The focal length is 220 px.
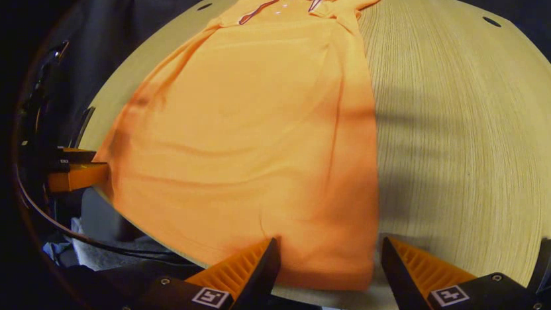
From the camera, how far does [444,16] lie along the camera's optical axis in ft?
0.72

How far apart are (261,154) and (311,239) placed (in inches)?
3.23

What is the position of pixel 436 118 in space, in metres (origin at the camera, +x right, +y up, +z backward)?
(0.135, 0.037, -0.140)

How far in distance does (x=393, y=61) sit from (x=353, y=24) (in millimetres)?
107

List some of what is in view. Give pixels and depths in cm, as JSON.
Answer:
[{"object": "shirt", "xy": [258, 118], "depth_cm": 18.8}]

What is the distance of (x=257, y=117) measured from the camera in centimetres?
18.9

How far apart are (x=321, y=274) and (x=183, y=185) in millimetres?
137

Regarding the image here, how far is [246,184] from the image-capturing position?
6.35 inches

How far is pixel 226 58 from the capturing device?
251mm

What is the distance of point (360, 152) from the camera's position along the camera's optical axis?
14.7 cm

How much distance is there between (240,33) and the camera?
28.3 cm

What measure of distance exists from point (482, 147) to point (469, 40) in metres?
0.24

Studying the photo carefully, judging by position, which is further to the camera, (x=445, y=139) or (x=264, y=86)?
(x=264, y=86)

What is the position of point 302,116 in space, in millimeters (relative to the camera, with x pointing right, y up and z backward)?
(22, 37, -175)

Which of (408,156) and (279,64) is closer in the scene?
(408,156)

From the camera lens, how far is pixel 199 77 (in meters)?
0.24

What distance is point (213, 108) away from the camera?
20.9 cm
